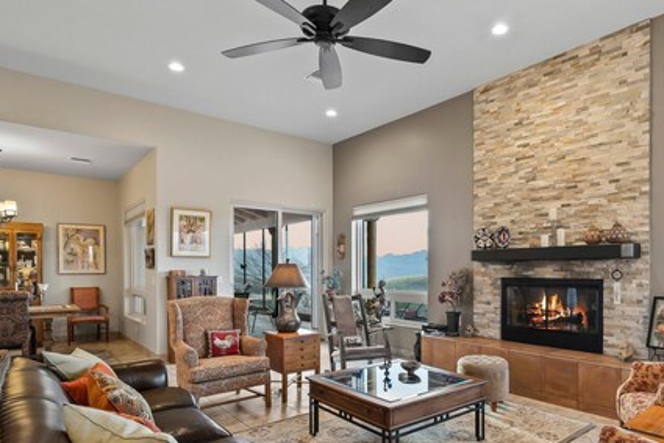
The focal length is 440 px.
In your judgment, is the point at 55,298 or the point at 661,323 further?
the point at 55,298

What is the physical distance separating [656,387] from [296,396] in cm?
315

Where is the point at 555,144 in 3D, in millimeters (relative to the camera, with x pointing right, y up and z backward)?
(2434, 835, -4549)

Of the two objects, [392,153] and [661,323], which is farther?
[392,153]

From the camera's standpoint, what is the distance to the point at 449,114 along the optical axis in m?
5.90

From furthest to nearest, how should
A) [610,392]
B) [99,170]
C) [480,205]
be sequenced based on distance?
[99,170] > [480,205] > [610,392]

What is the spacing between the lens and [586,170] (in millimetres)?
4224

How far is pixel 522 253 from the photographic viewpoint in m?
4.54

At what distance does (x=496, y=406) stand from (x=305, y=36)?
345cm

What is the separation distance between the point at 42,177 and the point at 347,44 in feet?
24.6

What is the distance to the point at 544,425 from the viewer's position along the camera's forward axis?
130 inches

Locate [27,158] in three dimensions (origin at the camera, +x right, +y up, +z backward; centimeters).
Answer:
(-456, 91, -751)

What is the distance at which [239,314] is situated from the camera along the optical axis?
4477 mm

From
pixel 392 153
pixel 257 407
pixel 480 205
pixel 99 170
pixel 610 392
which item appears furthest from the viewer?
pixel 99 170

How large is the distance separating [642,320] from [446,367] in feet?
7.10

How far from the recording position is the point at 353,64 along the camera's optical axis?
4.96 m

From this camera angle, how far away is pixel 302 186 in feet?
25.0

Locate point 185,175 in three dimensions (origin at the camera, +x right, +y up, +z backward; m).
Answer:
(-1.98, 0.61, -6.52)

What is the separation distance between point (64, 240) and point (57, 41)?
493cm

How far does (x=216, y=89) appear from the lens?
5805 mm

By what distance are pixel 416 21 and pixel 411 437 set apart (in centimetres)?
356

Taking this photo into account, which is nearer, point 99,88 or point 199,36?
point 199,36

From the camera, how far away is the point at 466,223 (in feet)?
18.1
